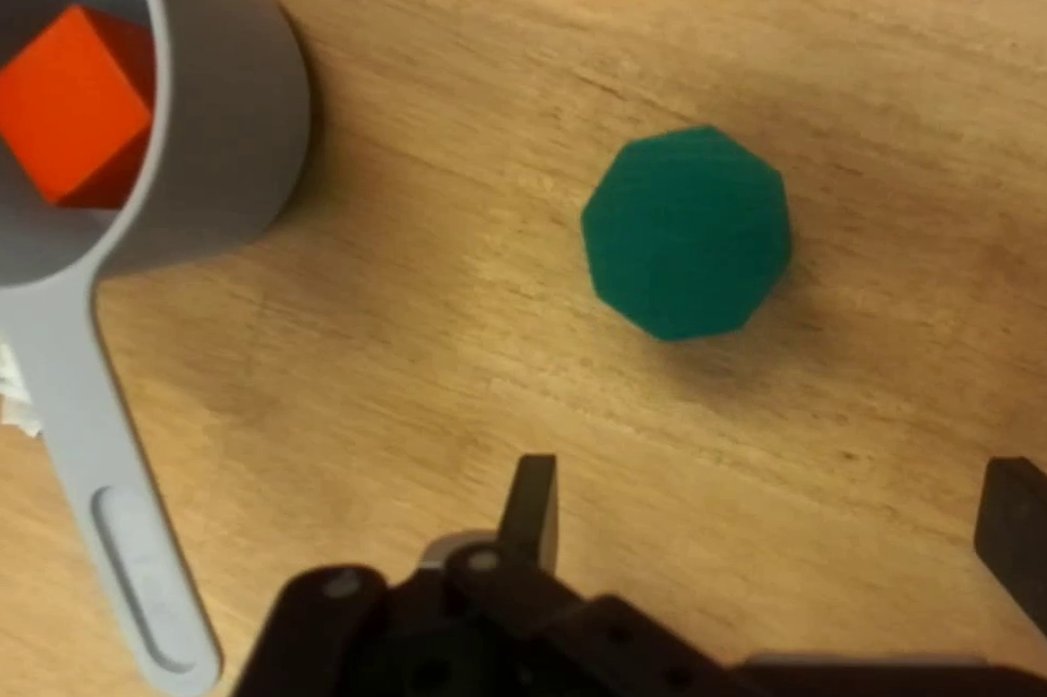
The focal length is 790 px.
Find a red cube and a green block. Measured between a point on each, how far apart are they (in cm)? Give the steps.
Red cube: pixel (67, 108), depth ≈ 16.3 cm
Green block: pixel (685, 235), depth ≈ 14.0 cm
Offset in the image plane ≈ 12.9 cm
Depth offset = 16.3 − 14.0 = 2.3 cm
Total distance = √(offset in the image plane² + depth offset²) = √(12.9² + 2.3²) = 13.1 cm
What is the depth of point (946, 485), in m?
0.182
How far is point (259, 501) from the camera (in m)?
0.215
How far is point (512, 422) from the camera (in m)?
0.198
